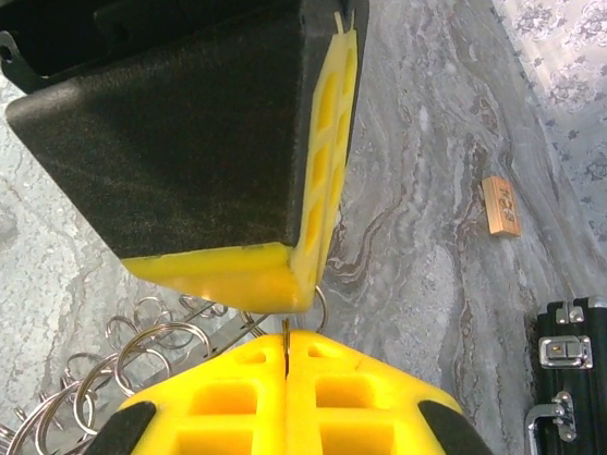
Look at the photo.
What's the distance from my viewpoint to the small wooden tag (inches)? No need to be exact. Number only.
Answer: 17
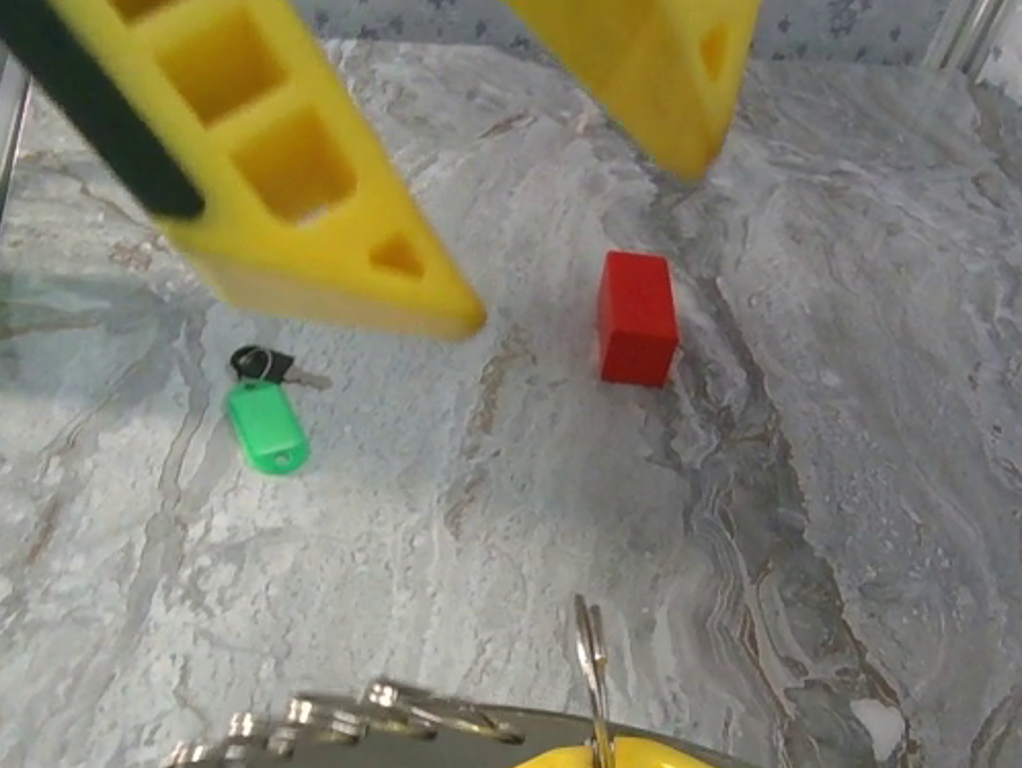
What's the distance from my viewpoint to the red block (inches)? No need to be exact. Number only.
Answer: 14
